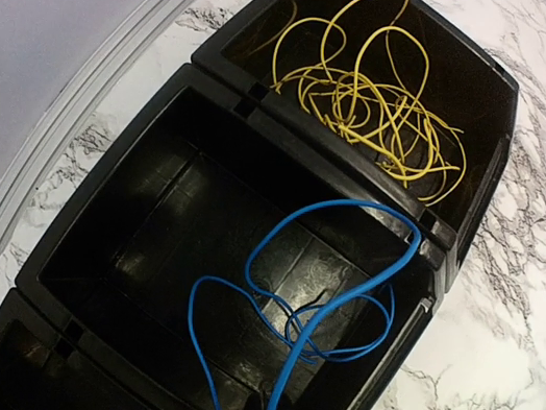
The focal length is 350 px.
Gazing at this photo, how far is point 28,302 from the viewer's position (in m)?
0.11

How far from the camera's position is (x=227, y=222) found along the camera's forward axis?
20.5 cm

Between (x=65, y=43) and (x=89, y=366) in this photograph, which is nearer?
(x=89, y=366)

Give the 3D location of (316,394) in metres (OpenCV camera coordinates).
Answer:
(0.025, 0.109, 0.182)

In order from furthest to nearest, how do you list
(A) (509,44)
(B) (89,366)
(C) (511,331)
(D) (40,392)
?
(A) (509,44) > (C) (511,331) > (D) (40,392) > (B) (89,366)

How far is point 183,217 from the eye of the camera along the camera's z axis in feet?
0.66

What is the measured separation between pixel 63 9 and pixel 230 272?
0.23m

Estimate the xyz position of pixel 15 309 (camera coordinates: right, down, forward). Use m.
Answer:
(-0.105, 0.041, 0.113)

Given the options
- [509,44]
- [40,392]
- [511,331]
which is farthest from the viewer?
[509,44]

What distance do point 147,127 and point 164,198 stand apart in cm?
7.5

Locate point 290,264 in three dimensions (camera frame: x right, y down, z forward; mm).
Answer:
(10, 35, 205)

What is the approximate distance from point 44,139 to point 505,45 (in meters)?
0.43

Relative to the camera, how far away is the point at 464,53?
17.2 centimetres

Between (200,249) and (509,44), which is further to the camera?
(509,44)

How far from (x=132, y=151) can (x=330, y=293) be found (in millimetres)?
137

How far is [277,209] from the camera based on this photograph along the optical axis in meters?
0.21

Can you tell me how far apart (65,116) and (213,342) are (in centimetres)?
20.1

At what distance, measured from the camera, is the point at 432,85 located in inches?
8.09

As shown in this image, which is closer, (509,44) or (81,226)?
(81,226)

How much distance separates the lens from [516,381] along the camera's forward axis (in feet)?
0.71

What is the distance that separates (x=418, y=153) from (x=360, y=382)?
15.3cm

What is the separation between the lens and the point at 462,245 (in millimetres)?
182

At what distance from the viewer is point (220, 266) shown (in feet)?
0.66
